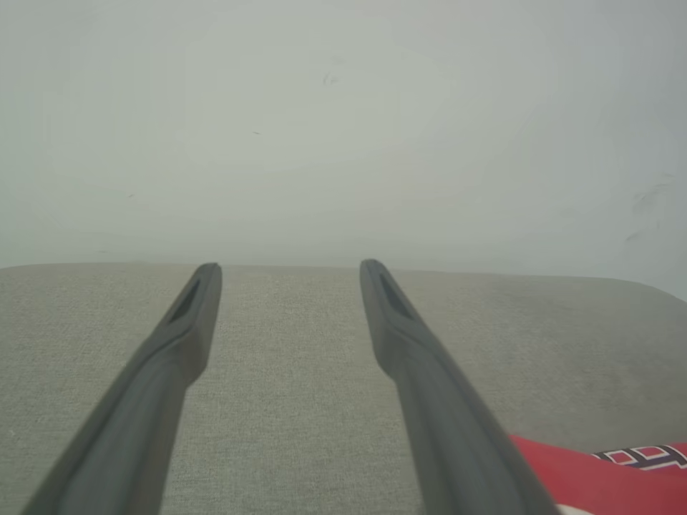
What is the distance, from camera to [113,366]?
0.29 meters

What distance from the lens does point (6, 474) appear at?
20.1 cm

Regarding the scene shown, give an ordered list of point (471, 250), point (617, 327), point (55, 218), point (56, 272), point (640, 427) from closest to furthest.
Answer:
point (640, 427), point (56, 272), point (617, 327), point (55, 218), point (471, 250)

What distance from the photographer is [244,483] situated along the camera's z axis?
0.23m

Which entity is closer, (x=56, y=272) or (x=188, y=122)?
(x=56, y=272)

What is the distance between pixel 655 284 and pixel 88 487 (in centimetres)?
120.5

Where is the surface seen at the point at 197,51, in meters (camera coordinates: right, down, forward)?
(-0.217, -0.310, 0.495)

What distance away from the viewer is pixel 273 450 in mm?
254

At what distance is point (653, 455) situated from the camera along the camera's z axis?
0.949 ft

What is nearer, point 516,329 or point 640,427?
point 640,427

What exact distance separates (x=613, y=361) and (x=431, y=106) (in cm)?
44.7

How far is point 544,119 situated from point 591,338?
0.42 metres

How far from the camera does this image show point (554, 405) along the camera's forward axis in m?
0.34

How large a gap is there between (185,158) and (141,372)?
22.74 inches

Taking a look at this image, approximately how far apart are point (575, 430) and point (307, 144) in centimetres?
50.9

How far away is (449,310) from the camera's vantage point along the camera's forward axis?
0.46m

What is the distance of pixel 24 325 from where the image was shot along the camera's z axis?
0.32 meters

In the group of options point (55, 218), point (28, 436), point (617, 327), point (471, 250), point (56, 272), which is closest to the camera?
point (28, 436)

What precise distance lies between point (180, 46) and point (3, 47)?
10.02 inches

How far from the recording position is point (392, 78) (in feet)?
1.88

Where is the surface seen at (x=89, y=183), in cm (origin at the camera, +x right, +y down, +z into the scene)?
(-43.0, -12.6, 54.8)

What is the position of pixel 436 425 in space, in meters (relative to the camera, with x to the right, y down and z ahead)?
(0.016, 0.029, 0.064)

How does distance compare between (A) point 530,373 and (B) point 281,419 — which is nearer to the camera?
(B) point 281,419
